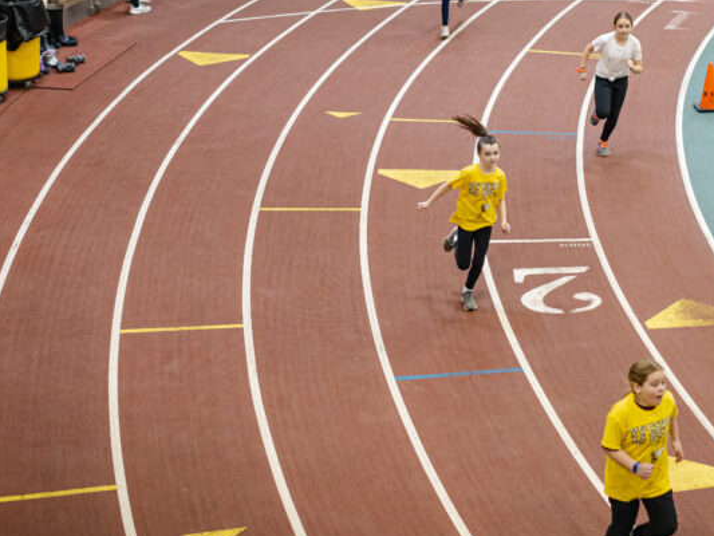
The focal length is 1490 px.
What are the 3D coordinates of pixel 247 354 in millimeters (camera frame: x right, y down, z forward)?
(-924, 728, 12673)

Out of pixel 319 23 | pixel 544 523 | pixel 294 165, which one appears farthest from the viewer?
pixel 319 23

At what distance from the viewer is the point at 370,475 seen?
36.1 feet

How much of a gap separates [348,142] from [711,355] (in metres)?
6.06

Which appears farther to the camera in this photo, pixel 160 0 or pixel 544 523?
pixel 160 0

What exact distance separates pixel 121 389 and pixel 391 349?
2.30 m

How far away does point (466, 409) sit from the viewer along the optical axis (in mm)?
11887

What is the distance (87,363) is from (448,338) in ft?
10.0

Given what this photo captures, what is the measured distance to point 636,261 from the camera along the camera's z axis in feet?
47.0

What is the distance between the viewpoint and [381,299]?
13.7 m

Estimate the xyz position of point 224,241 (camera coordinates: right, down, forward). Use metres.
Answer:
(-1.30, -0.26, 14.78)

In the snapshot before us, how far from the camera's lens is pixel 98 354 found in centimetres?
1268

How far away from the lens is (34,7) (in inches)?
739

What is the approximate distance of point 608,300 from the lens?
1357cm

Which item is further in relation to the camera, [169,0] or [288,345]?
[169,0]

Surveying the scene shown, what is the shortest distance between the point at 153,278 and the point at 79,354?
5.10 feet

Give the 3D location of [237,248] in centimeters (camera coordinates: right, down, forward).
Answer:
(-116, -19, 1463)

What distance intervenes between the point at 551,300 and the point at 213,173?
4.56 meters

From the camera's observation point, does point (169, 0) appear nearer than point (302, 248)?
No

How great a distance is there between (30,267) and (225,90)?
5.51m

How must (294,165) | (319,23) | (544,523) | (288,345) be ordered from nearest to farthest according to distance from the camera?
(544,523)
(288,345)
(294,165)
(319,23)

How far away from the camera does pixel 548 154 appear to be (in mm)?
16974

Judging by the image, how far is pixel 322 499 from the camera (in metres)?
10.7
